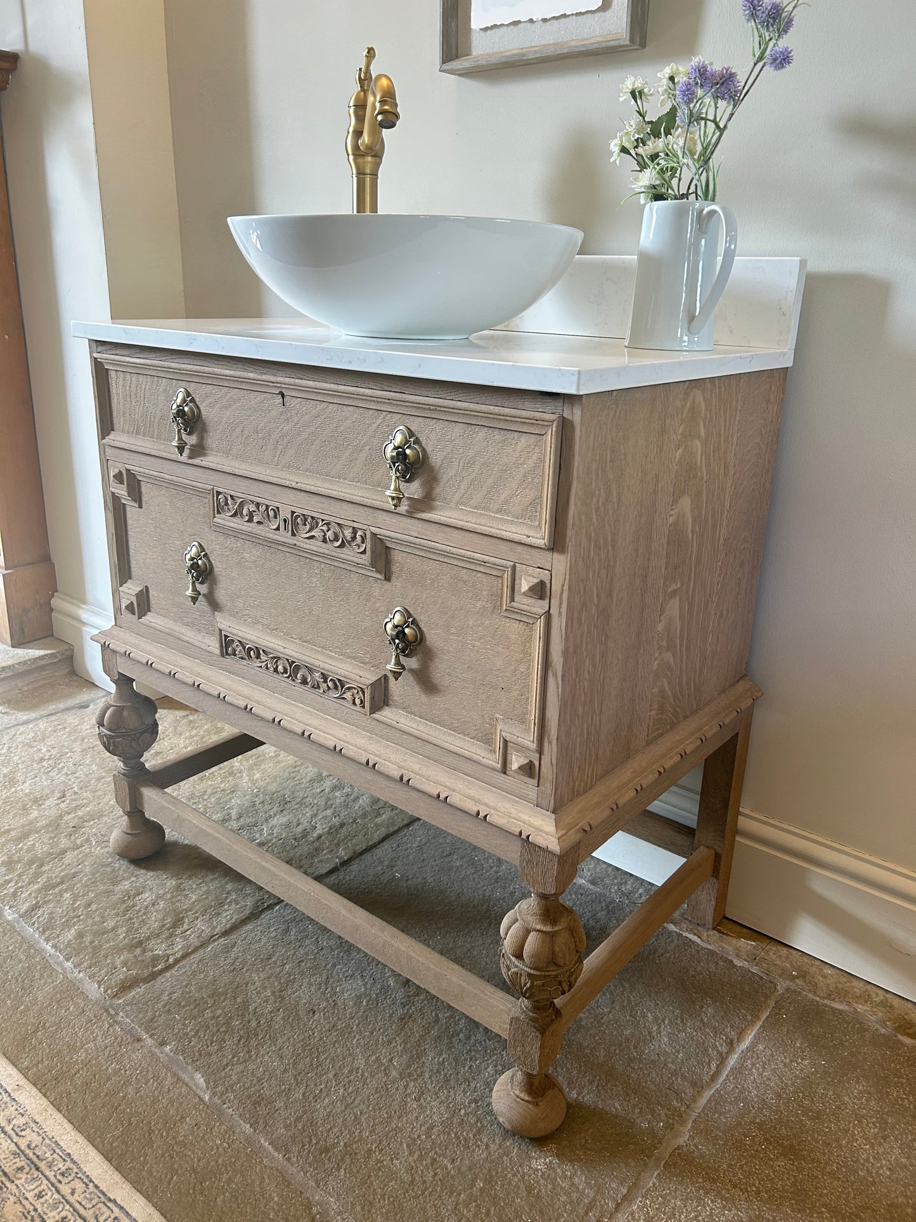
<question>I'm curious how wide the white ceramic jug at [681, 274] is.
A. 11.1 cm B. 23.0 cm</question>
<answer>A. 11.1 cm</answer>
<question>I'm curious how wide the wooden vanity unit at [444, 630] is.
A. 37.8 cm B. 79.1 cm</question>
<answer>B. 79.1 cm</answer>
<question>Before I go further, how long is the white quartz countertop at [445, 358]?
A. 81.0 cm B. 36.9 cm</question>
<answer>A. 81.0 cm</answer>
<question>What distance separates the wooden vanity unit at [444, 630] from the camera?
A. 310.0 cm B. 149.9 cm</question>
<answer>B. 149.9 cm</answer>
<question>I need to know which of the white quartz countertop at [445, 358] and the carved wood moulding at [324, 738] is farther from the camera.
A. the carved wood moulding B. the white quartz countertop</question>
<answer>A. the carved wood moulding</answer>
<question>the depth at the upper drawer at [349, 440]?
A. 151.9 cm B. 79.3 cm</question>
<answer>A. 151.9 cm</answer>
